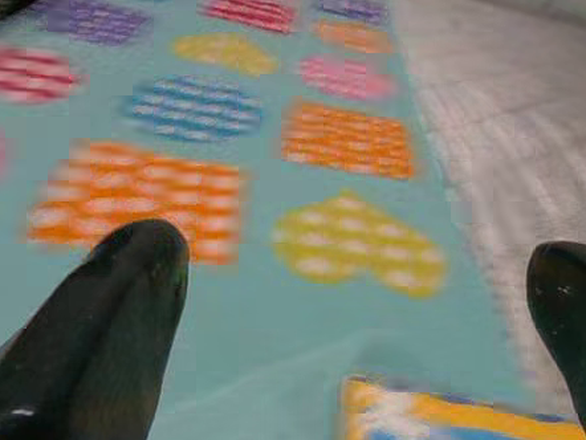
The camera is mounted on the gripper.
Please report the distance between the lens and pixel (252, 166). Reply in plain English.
Pixel (252, 166) lies at roughly 46.9 centimeters from the camera.

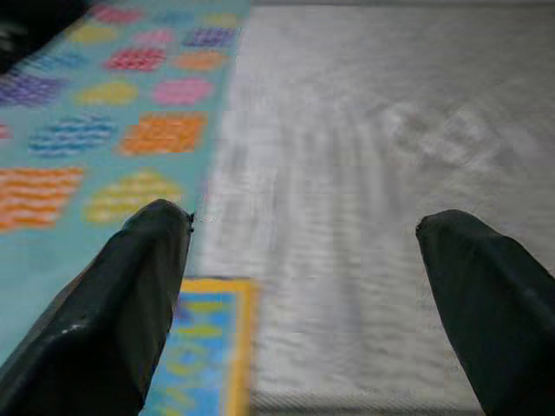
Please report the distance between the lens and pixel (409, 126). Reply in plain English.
Pixel (409, 126) lies at roughly 62.1 centimeters from the camera.

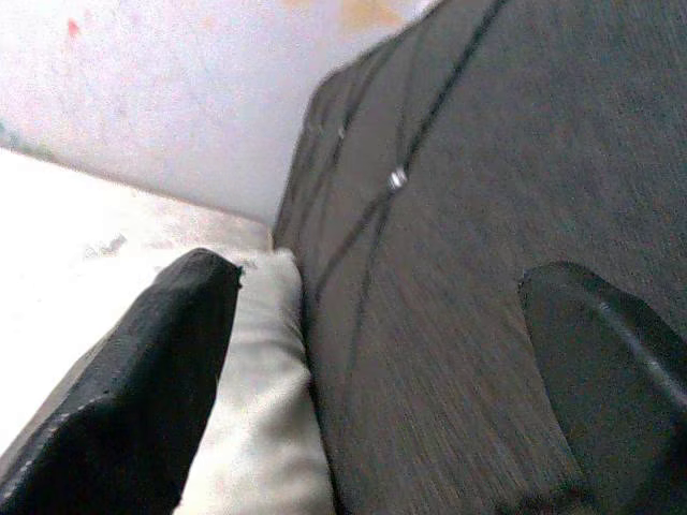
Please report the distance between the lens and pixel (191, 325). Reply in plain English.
Pixel (191, 325) lies at roughly 7.3 centimeters from the camera.

